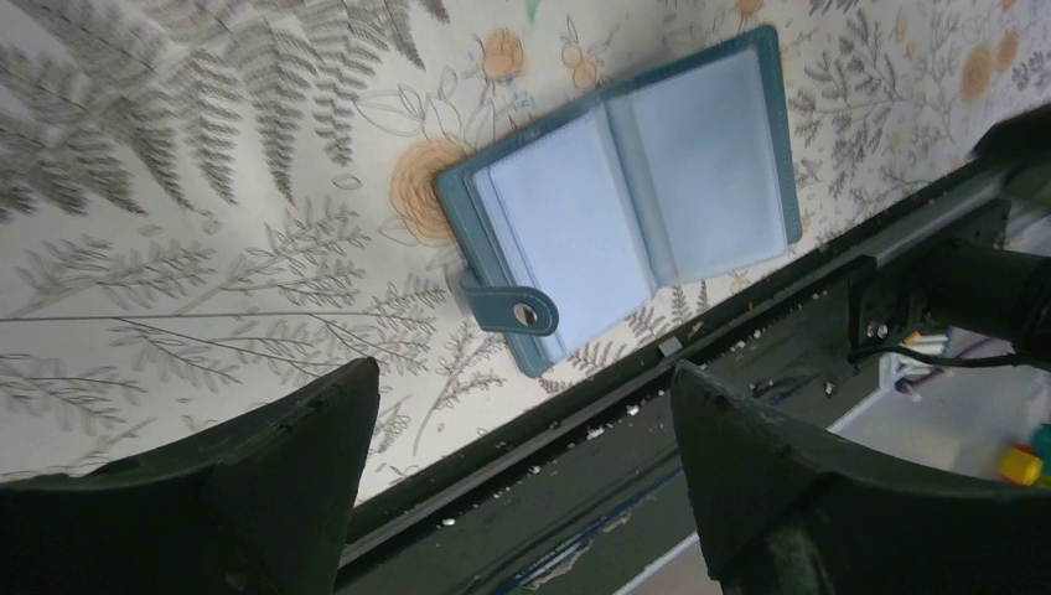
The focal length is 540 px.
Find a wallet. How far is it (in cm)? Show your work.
Pixel: (628, 198)
Edges: (461, 286), (786, 122)
Span in the image = sqrt((786 - 461)^2 + (286 - 122)^2) = 364 px
Physical span ≈ 15.8 cm
Depth = focal length * physical span / span in the image = 540 * 15.8 / 364 = 23.4 cm
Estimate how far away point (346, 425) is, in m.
0.12
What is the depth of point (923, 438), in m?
0.50
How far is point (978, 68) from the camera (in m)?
0.38
